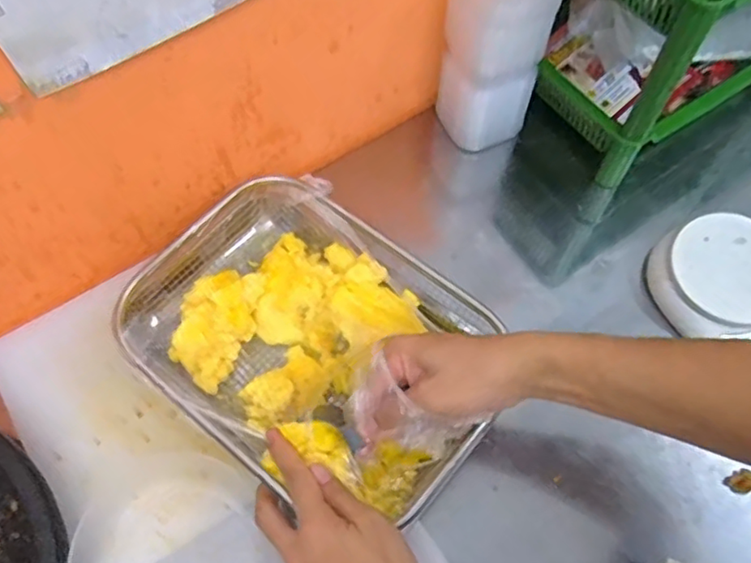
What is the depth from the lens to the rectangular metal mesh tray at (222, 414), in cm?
50.7
